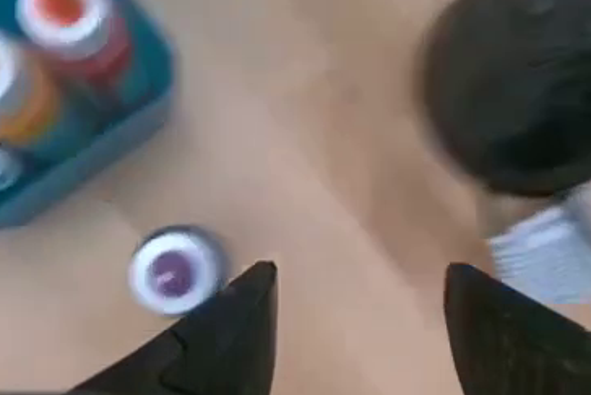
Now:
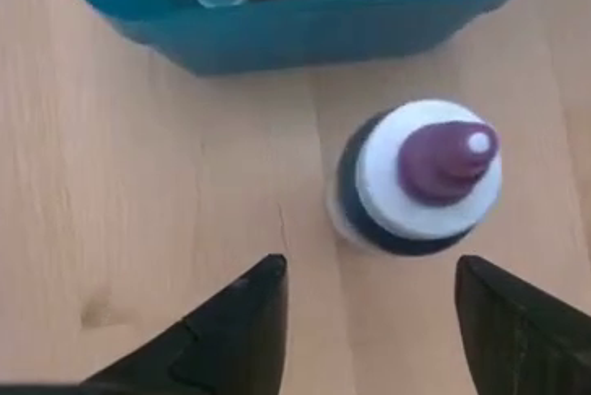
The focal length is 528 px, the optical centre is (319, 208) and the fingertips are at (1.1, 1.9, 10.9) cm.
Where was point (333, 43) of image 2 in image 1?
[94, 166]
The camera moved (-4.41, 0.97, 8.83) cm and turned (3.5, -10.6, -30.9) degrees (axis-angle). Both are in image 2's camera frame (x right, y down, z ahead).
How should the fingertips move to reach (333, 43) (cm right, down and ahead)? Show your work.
Match in image 1: (94, 166)
Lens distortion: small
With the camera's turn undone = (94, 166) rotated by (-3.5, 10.6, 30.9) degrees = (240, 120)
Disparity in x = 240 - 333 = -93 px
Pixels from centre = 240 - 319 = -79 px
Depth = (focal length * move right - pixels from centre * move ahead) / disparity = (528 * (-4.41) - (-79) * 8.83) / (-93) = (-2328.48 - (-697.57)) / (-93) = -1630.91 / (-93) = 17.5 cm
Right of the camera = (x - centre x) * depth / focal length = (333 - 319) * 17.5 / 528 = 0.5 cm
Down from the camera = (y - centre y) * depth / focal length = (43 - 208) * 17.5 / 528 = -5.5 cm
From the fingertips = (right, down, depth) - fingertips = (0.5, -5.5, 17.5) - (1.1, 1.9, 10.9) = (-0.6, -7.4, 6.6) cm
Would the fingertips close on that exact spot? no
